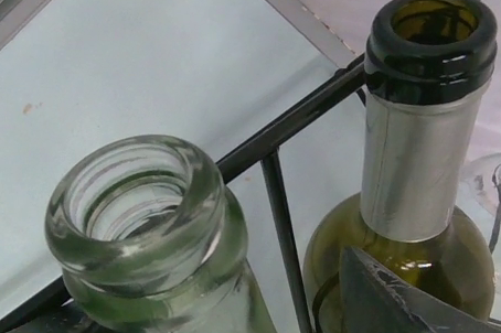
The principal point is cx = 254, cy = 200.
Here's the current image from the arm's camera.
[request] The camera defines the axes x forward, y left, z up. What's the position of the olive-green wine bottle relative to it in m?
[reply] (0.145, -0.044, -0.006)
